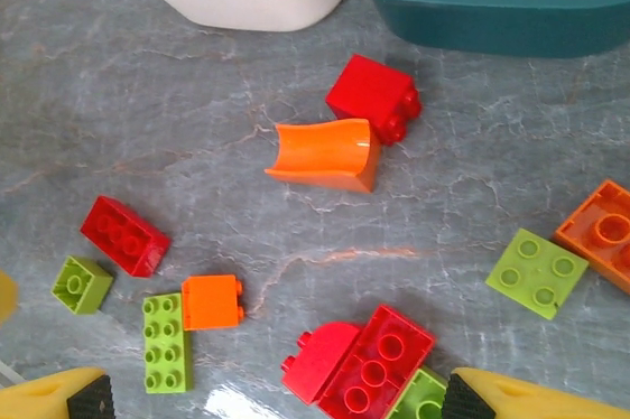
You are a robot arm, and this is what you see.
Input: If the long translucent green lego brick at (167, 342) gets towed away from the middle of the image, which side goes last, right or left?
Output: right
Input: If the robot grabbed at the view's centre and missed the long translucent green lego brick at (167, 342), on which side of the long translucent green lego brick at (167, 342) did that attempt land, left or right?
Output: right
